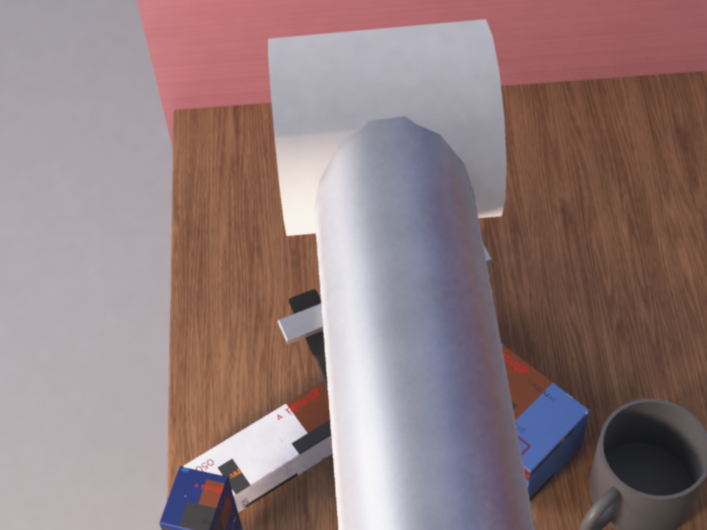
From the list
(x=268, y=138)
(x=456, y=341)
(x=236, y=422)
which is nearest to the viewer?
(x=456, y=341)

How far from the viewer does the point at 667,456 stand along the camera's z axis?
1.14 meters

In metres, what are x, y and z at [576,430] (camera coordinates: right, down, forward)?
(0.182, 0.135, 1.098)

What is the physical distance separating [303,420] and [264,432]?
3.4 centimetres

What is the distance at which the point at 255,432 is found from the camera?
1130 millimetres

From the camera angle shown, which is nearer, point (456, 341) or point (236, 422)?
point (456, 341)

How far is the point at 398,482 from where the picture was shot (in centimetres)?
47.3

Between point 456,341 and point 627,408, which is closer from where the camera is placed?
point 456,341

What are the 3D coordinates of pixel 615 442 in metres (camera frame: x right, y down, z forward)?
(0.220, 0.150, 1.133)

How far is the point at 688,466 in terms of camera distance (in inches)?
44.07

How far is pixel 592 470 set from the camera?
3.630ft

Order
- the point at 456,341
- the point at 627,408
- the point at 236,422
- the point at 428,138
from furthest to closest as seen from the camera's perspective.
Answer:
the point at 236,422
the point at 627,408
the point at 428,138
the point at 456,341

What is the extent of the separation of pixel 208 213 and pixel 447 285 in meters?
0.80

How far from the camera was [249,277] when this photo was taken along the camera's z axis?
1.26 metres

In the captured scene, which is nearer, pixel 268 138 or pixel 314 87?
pixel 314 87

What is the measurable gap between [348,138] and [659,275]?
0.72 m

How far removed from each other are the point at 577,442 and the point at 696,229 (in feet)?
0.88

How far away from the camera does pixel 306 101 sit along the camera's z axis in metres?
0.59

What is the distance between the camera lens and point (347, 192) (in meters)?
0.57

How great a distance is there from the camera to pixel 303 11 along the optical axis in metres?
1.27

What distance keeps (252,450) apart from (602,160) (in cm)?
46.2

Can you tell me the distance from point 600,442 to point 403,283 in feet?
1.91

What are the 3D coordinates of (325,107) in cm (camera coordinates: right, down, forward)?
(-1.2, -6.9, 58.7)
